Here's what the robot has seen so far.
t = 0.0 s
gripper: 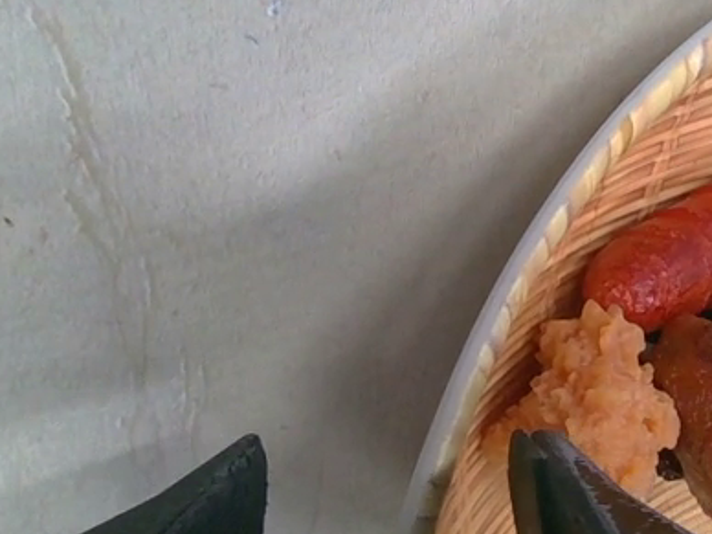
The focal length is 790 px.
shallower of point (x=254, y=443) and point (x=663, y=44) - Point (x=254, y=443).
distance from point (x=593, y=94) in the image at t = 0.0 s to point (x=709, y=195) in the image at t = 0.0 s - 3.9 cm.
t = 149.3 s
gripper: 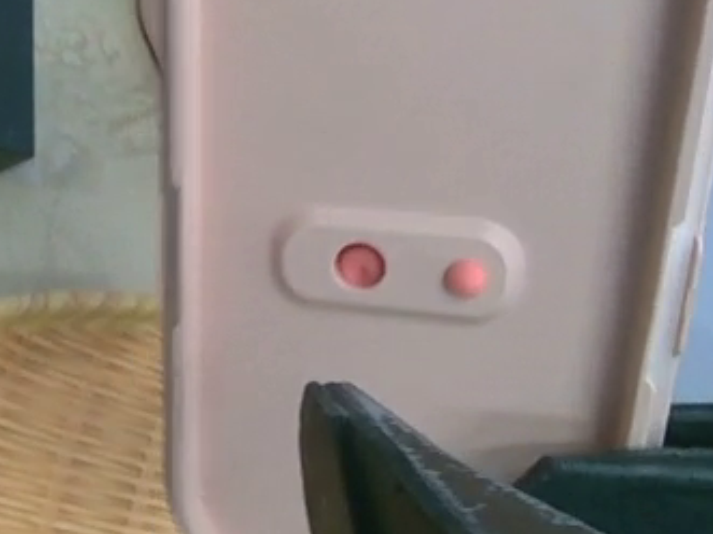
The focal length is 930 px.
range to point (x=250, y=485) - 20.7 cm.
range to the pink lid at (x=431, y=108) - 18.0 cm.
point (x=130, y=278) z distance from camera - 41.0 cm.
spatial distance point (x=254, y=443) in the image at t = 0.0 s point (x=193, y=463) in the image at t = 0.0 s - 5.1 cm.
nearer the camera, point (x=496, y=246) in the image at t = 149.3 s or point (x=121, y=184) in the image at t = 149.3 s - Point (x=496, y=246) in the image at t = 149.3 s.
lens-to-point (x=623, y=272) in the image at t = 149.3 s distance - 18.7 cm.
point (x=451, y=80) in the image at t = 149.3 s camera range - 17.7 cm.
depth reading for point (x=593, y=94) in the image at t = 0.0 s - 19.9 cm.
